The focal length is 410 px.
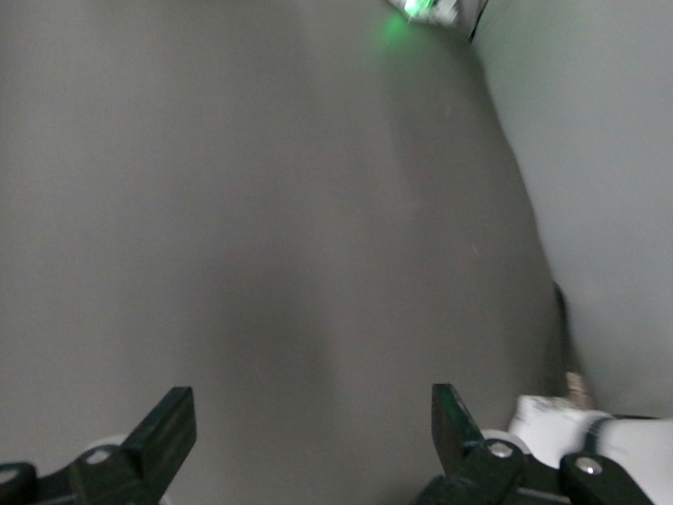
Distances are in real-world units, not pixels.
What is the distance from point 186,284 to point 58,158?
0.724 feet

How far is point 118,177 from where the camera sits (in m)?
0.523

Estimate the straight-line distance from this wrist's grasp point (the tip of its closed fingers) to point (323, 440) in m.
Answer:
0.395

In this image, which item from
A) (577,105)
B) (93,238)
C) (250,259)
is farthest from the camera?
(577,105)

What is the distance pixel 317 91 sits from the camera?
739mm

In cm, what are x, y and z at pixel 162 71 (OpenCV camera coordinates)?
(-26.7, -28.0, 61.0)

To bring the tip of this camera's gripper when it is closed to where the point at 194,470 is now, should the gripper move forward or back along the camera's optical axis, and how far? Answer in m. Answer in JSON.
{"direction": "forward", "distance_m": 0.281}

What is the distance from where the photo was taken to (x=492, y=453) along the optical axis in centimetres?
10.3

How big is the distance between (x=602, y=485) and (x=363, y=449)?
493 millimetres

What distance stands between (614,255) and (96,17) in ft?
3.103

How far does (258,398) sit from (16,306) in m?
0.281

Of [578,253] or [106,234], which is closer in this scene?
[106,234]

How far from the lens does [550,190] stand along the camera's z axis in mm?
859

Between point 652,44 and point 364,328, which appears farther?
point 652,44

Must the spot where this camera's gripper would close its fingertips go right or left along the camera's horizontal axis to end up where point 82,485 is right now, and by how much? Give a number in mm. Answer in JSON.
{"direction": "left", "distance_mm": 51}

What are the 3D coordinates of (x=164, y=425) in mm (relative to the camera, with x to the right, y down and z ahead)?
(-55, 53, 126)

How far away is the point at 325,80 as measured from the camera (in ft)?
2.485

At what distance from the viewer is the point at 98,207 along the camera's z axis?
49.9cm

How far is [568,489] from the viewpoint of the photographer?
9.4 cm

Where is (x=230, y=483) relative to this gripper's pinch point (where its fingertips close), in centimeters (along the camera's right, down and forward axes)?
(-11.3, 19.3, 29.2)

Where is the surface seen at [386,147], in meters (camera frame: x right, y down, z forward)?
(0.088, -0.205, 0.765)

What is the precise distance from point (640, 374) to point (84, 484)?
2.849ft

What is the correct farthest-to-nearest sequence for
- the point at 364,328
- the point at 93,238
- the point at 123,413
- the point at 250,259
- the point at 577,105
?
the point at 577,105 > the point at 364,328 > the point at 250,259 > the point at 93,238 > the point at 123,413

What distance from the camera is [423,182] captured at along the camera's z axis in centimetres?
77.5

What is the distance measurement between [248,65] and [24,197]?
39.8 cm

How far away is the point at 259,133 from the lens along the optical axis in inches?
25.47
